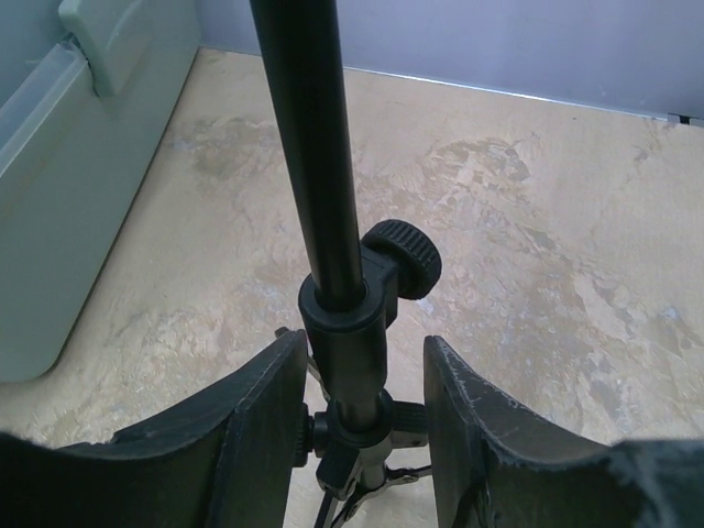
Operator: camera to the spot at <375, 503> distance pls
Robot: 22cm
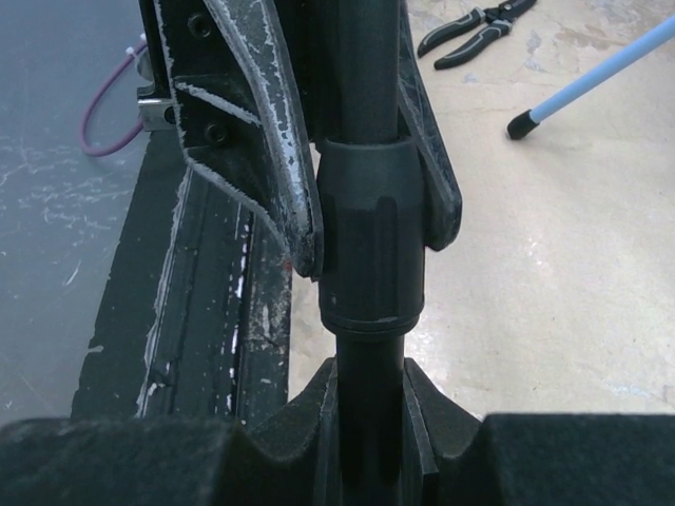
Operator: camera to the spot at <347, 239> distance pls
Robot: 9cm
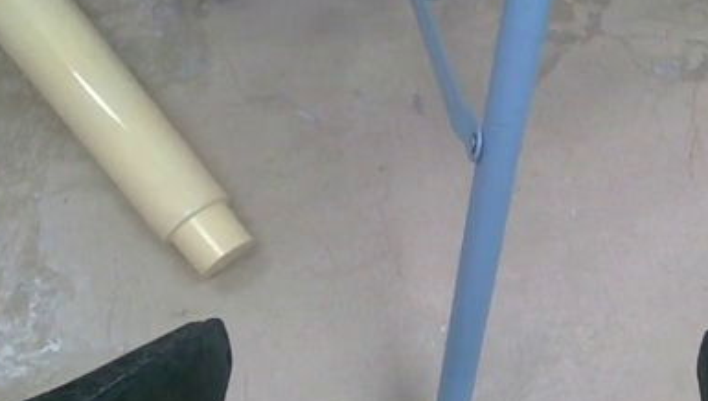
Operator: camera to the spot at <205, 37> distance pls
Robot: 38cm
